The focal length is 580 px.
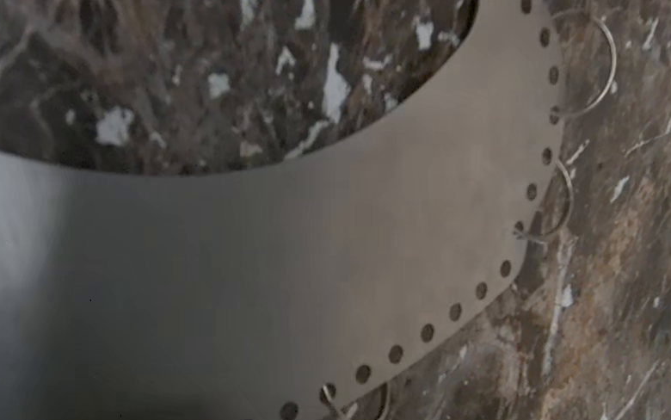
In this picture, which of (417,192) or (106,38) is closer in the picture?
(106,38)

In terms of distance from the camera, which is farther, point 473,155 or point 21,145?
point 473,155

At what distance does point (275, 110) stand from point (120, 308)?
0.147ft

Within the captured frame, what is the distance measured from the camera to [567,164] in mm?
168

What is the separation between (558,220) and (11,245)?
0.464 ft

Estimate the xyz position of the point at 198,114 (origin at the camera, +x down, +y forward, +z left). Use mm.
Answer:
(-15, 105, 24)

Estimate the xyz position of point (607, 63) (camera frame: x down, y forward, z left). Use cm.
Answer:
(-3.7, 17.0, -7.6)

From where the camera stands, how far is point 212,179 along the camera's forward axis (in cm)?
10.8

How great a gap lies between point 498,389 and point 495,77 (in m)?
0.083

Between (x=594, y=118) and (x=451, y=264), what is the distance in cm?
6.2

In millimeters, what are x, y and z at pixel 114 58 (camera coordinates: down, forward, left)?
(-22, 95, 35)

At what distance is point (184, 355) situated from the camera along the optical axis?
0.359 feet

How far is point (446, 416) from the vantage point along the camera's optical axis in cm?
15.8

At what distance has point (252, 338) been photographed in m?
0.117

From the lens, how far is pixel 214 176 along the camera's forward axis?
0.354 ft

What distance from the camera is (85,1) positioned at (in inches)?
3.62

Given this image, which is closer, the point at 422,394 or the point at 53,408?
the point at 53,408

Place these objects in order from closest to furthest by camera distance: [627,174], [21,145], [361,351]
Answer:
[21,145] → [361,351] → [627,174]

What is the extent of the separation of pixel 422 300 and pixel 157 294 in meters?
0.068

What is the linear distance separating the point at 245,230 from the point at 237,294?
1.2 cm

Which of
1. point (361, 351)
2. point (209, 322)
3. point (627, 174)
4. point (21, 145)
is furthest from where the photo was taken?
point (627, 174)

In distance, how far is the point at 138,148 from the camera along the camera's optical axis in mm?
99

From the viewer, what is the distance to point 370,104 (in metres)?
0.126
